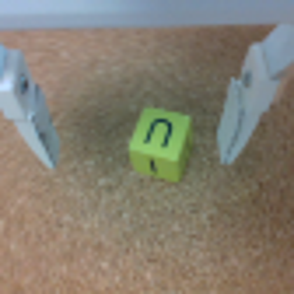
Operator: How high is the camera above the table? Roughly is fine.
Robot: 23 centimeters
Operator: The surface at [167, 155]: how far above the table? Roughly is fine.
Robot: 3 centimeters
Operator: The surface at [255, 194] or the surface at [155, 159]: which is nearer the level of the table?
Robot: the surface at [255, 194]
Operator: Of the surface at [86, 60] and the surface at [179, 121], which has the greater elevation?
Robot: the surface at [179, 121]
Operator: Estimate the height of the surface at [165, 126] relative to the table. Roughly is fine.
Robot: 3 centimeters
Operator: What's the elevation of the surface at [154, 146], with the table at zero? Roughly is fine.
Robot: 3 centimeters
